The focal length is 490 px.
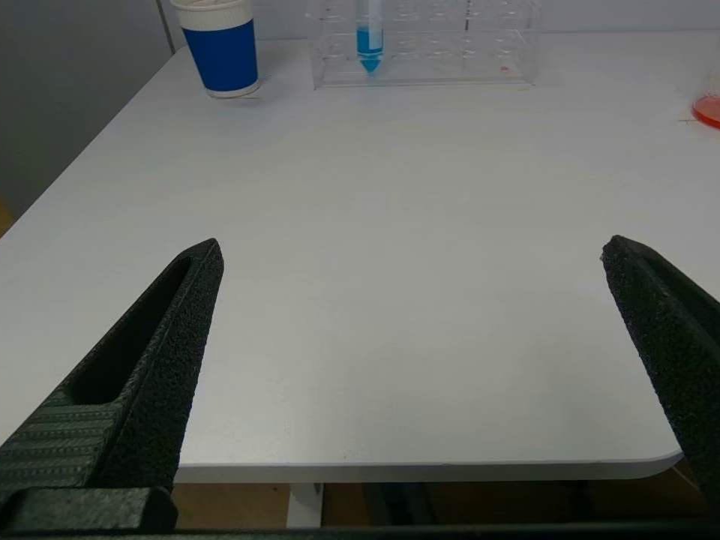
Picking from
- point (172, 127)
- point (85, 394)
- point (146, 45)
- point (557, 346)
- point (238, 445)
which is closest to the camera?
point (85, 394)

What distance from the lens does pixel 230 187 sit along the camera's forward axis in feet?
1.272

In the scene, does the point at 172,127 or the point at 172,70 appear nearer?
the point at 172,127

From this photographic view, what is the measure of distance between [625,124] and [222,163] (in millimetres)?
364

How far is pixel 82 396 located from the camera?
79mm

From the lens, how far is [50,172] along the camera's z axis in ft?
3.033

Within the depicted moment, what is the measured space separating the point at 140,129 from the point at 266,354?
320 mm

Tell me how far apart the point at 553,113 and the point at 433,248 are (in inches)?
9.25

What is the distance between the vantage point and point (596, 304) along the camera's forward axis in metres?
0.274

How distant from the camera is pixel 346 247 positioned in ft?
1.064

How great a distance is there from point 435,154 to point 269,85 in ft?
0.776

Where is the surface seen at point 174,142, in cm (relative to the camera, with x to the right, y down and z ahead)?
(-16.9, -11.7, 44.9)

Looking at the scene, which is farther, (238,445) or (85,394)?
(238,445)

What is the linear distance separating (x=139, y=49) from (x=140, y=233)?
0.522m

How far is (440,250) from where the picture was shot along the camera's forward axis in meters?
0.317

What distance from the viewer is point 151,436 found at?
83mm

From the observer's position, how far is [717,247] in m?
0.304

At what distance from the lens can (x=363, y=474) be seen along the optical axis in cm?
21.6

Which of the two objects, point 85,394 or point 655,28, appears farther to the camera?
point 655,28

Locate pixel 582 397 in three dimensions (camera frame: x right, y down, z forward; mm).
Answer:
(109, 62, 231)

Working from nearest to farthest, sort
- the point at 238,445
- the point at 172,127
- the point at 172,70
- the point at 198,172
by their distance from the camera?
the point at 238,445 < the point at 198,172 < the point at 172,127 < the point at 172,70

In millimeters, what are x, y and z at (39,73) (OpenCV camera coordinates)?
(-506, -310, 778)

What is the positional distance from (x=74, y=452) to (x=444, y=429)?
0.181 m
